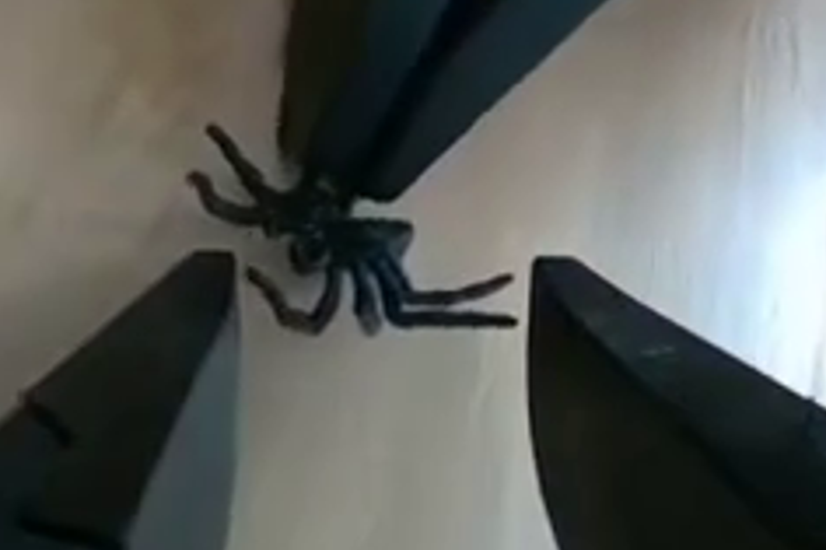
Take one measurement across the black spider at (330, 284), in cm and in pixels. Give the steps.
True size ≈ 1.3 cm
Edge pixels: (306, 332), (363, 220)
Size in the image = sqrt((363 - 306)^2 + (332 - 220)^2) = 126 px
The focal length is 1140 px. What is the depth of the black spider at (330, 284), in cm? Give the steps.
Distance = focal length * true size / size in the image = 1140 * 1.3 / 126 = 11.8 cm
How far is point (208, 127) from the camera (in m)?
0.12
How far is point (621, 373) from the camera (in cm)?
8.4
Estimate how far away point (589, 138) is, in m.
0.14
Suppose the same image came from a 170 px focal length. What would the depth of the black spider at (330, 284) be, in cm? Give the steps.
Distance = focal length * true size / size in the image = 170 * 1.3 / 126 = 1.8 cm
